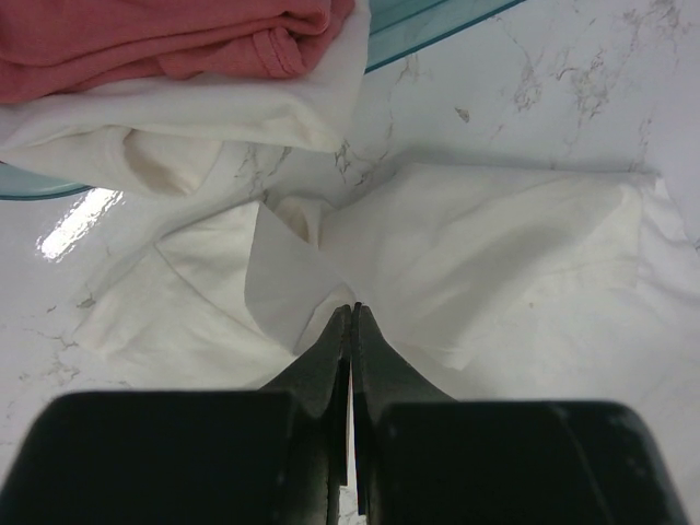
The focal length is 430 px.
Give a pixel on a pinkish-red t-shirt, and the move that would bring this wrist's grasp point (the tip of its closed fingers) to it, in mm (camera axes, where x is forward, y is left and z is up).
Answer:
(142, 38), offset (-5, 71, 95)

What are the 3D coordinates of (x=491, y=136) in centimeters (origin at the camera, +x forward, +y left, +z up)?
(27.4, -8.7, 8.2)

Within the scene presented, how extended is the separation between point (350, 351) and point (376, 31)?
0.677 feet

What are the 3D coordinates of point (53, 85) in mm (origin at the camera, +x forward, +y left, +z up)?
(147, 105, 62)

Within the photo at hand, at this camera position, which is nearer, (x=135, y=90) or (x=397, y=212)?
(x=135, y=90)

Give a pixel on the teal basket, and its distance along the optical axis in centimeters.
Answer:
(438, 27), 24.5 centimeters

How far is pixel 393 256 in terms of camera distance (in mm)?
290

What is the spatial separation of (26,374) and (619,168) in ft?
1.398

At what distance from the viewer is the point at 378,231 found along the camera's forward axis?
0.914ft

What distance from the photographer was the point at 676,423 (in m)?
0.409

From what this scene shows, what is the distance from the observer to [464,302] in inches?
11.88

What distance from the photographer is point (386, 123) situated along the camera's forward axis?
26.0cm

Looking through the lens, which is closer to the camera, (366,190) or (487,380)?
(366,190)

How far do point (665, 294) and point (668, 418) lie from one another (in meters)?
0.142

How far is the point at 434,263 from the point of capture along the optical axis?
0.984 feet

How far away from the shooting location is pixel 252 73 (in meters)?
0.145

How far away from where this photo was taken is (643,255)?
1.082 feet

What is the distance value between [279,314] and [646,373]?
0.338 metres

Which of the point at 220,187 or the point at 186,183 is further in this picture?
the point at 220,187
